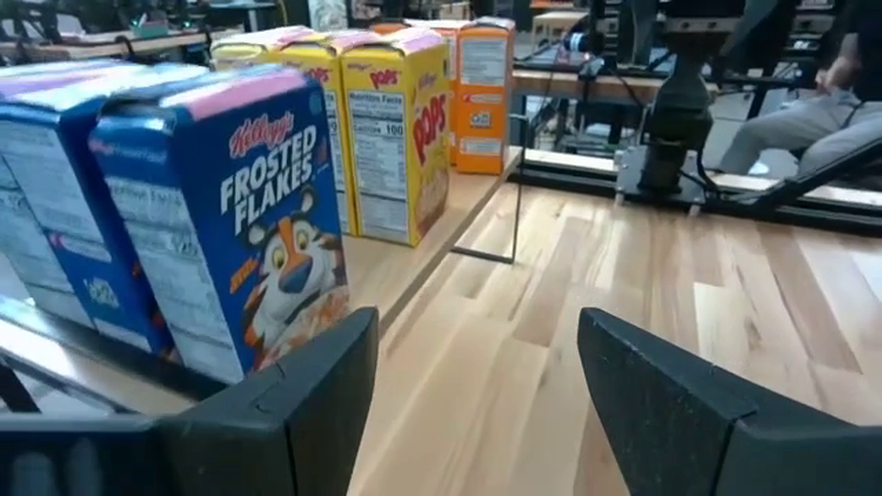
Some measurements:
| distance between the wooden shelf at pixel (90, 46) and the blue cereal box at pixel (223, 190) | 347cm |
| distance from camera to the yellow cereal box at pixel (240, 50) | 27cm |
